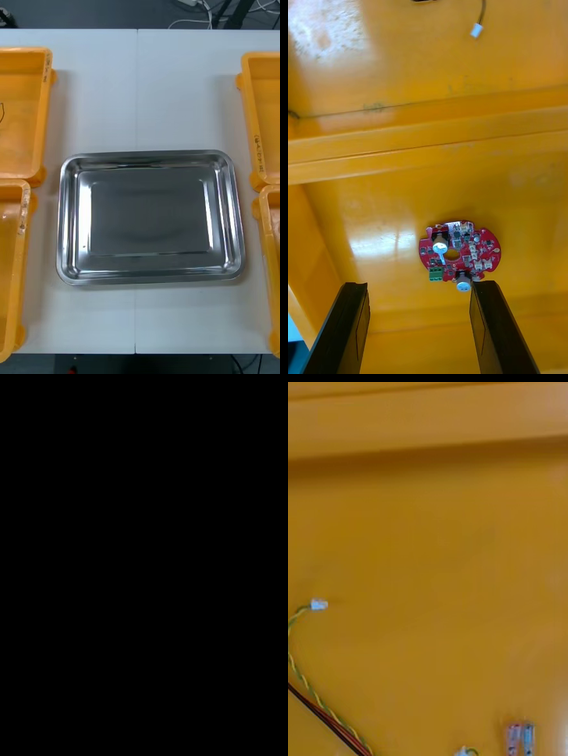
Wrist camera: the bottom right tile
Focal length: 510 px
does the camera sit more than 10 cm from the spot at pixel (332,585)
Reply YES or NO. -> YES
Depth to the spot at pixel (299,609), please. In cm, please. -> 21.6 cm
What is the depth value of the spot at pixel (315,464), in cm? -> 20.2 cm
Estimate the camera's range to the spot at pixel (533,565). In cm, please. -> 22.2 cm
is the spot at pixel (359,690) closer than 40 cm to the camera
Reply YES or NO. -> YES
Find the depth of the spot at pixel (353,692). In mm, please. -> 231 mm
